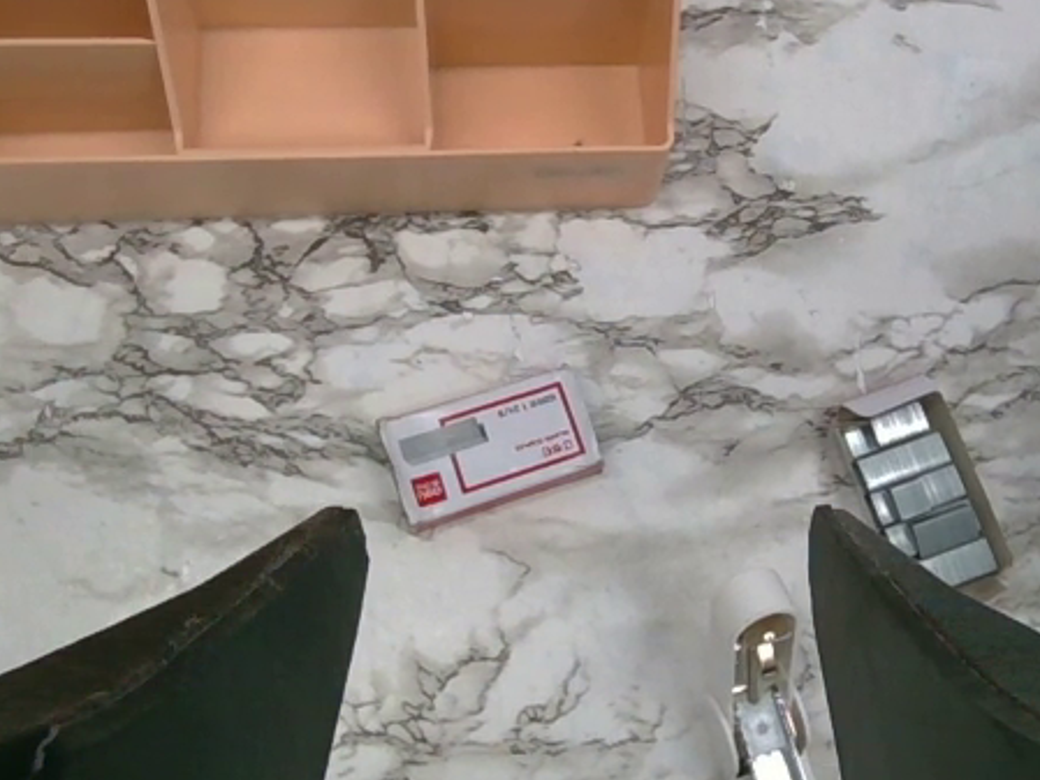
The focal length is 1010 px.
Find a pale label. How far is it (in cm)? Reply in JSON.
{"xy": [492, 450], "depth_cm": 33.4}
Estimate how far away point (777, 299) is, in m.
0.38
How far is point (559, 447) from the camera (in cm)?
33.7
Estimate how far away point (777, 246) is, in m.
0.39
